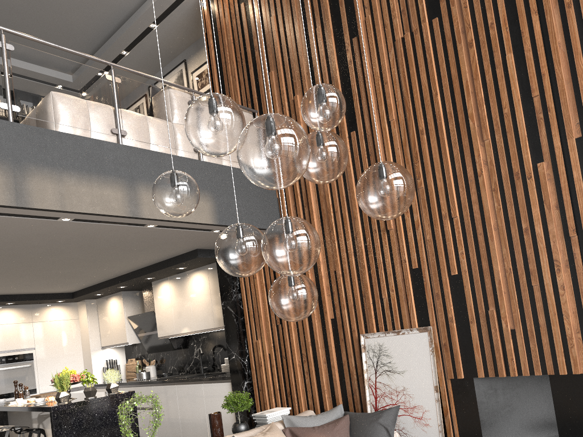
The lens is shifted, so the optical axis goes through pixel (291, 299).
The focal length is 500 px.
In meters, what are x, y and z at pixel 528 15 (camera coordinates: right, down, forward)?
(1.71, -2.06, 3.60)

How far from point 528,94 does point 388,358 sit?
234cm

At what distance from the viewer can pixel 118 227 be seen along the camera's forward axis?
4.27 metres

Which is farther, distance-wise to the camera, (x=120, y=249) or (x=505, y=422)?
(x=120, y=249)

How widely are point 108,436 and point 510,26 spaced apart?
5181mm

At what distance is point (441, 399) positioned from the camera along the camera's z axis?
4.17 m

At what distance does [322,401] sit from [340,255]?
4.86ft

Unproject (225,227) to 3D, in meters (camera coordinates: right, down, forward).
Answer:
(-0.64, -0.70, 4.81)

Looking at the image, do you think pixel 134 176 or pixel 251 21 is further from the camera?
pixel 251 21

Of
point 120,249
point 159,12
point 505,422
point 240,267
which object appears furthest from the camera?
point 159,12

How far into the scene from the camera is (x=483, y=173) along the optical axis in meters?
3.83

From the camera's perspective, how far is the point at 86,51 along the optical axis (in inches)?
282

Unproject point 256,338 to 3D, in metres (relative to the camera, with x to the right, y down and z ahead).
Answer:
(-0.40, 0.45, 5.66)

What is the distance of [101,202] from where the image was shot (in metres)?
3.83

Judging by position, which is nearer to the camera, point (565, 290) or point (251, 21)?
point (565, 290)

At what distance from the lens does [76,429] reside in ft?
16.4

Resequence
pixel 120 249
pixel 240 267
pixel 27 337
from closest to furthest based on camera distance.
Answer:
pixel 240 267, pixel 120 249, pixel 27 337

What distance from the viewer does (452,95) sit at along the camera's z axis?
13.1ft

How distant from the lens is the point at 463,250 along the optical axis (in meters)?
3.98

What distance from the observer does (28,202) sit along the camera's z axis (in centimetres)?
343

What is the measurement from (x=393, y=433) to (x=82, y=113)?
11.6ft

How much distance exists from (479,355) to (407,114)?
210 cm

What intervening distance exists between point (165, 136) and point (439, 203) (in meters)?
2.46
